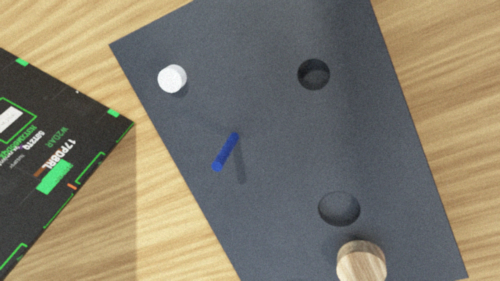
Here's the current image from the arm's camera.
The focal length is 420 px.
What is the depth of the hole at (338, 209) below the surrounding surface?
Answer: 0.5 cm.
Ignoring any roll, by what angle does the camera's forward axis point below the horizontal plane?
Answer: 63°.
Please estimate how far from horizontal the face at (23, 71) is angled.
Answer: 68°.
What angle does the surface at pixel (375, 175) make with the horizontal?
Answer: 0°.
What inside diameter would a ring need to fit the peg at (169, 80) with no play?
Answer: 1.0 cm.
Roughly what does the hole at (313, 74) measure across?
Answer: 1.3 cm.
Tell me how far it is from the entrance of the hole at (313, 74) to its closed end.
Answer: 1.1 cm.
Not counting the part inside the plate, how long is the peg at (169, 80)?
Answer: 0.6 cm.
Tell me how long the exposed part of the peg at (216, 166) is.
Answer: 2.9 cm.
